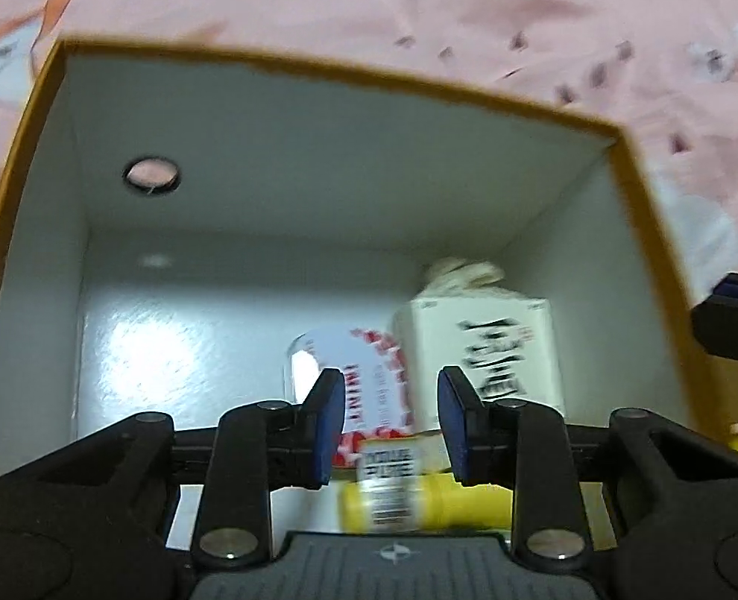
Prompt: Is pixel x=285, y=425 less than 30 centimetres away from where the picture was taken?
a) Yes
b) No
Response: a) Yes

Prompt: how far between pixel x=406, y=495 and pixel x=340, y=464
a) 2.9 centimetres
b) 1.8 centimetres
Response: a) 2.9 centimetres

Prompt: Need depth of pixel x=406, y=495 from the camera.
a) 32.4 centimetres
b) 50.3 centimetres
c) 77.9 centimetres
d) 20.9 centimetres
Response: d) 20.9 centimetres

Prompt: How far away does pixel x=226, y=13 sit from the point where this was shot?
a) 16.1 centimetres
b) 150.4 centimetres
c) 33.9 centimetres
d) 71.4 centimetres
Response: c) 33.9 centimetres

Prompt: How far would I have to move to get from pixel x=437, y=14 to pixel x=226, y=13 in a straight line?
a) 15.9 centimetres
b) 10.6 centimetres
Response: a) 15.9 centimetres

Prompt: Give the depth of pixel x=718, y=376 relative to the camera.
a) 63.5 centimetres
b) 15.9 centimetres
c) 8.0 centimetres
d) 31.8 centimetres
Response: b) 15.9 centimetres

Prompt: Tell me the distance from the camera to pixel x=340, y=464.
a) 6.5 centimetres
b) 21.4 centimetres
c) 11.8 centimetres
d) 38.8 centimetres
Response: b) 21.4 centimetres

Prompt: Find the depth of pixel x=437, y=14.
a) 26.0 centimetres
b) 38.0 centimetres
Response: b) 38.0 centimetres

